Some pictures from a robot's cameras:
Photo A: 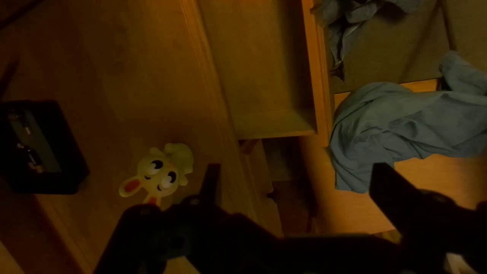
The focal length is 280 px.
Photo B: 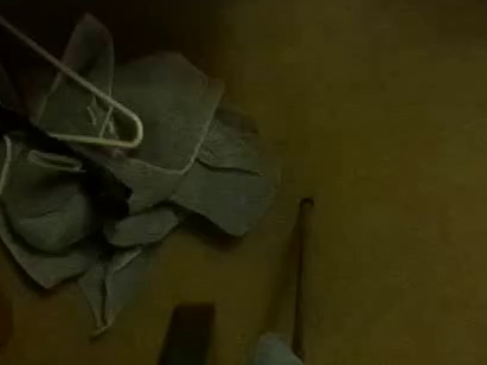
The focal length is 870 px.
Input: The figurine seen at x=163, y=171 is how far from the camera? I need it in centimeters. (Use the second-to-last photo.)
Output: About 35.0 cm.
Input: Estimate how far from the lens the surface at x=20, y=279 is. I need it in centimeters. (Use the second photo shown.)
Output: About 126.8 cm.
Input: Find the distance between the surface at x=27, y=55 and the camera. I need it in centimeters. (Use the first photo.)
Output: The depth is 44.9 cm.
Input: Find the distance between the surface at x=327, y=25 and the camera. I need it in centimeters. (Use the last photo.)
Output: Estimated at 125.0 cm.
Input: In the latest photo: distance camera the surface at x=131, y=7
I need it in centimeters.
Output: Estimated at 124.2 cm.
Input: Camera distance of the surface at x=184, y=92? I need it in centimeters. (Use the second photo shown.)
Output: Somewhere near 113.7 cm.
